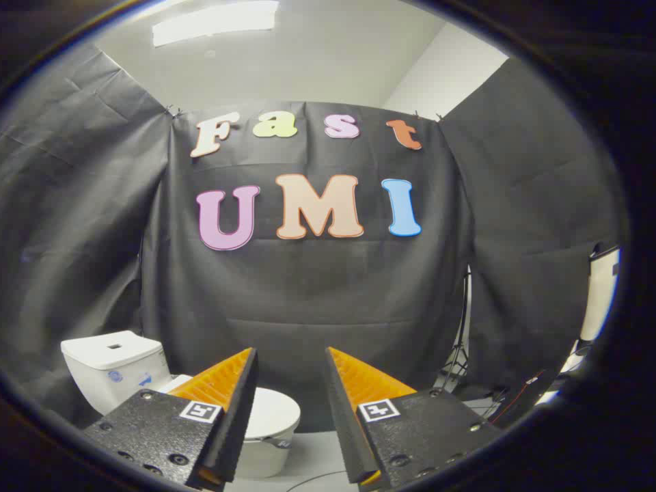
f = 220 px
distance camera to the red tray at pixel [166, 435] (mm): Not in view
